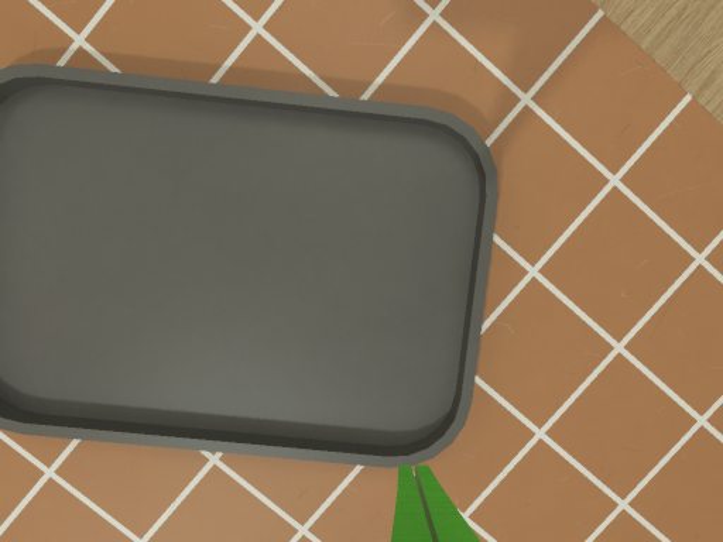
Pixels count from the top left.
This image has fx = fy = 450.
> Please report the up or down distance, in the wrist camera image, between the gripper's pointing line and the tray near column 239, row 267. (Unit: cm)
up by 4.1 cm
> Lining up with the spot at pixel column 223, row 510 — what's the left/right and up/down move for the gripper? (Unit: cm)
left by 7.6 cm, down by 7.7 cm
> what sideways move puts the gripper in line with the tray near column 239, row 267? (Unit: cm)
left by 6.6 cm
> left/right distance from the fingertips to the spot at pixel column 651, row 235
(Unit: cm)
right by 12.6 cm
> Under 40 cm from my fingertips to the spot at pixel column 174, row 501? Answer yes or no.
yes
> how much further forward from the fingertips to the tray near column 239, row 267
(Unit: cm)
~10.6 cm
